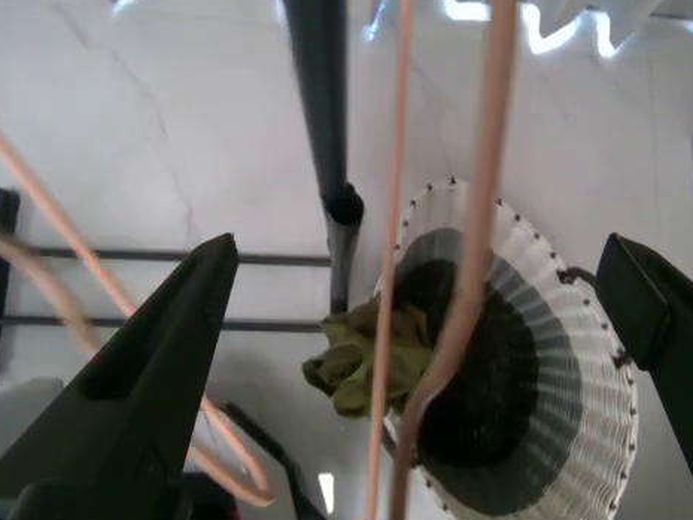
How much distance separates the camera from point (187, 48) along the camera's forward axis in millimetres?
1146

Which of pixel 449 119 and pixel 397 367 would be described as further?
pixel 449 119

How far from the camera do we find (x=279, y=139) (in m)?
1.121

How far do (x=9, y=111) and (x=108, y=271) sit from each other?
43.9 cm

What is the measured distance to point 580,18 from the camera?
116.8 cm

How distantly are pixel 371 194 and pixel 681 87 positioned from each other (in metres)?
0.837

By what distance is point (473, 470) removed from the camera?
85.7 cm

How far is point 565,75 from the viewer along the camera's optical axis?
3.783ft

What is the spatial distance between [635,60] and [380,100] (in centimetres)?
65.7

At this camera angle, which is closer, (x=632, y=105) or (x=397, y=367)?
(x=397, y=367)

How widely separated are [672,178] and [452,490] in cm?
92.4

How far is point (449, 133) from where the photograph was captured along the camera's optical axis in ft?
3.703

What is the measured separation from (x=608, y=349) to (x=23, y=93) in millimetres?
1280

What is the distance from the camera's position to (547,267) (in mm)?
657

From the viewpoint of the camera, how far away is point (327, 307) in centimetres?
106.4

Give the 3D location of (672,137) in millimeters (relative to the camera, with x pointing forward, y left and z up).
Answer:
(1135, -807, 303)

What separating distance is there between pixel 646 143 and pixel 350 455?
101.2 centimetres

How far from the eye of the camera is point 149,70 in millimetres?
1138

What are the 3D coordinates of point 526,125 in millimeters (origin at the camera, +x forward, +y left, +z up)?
(1134, -433, 322)

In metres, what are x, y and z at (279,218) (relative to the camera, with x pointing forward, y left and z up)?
(1.094, 0.147, 0.092)
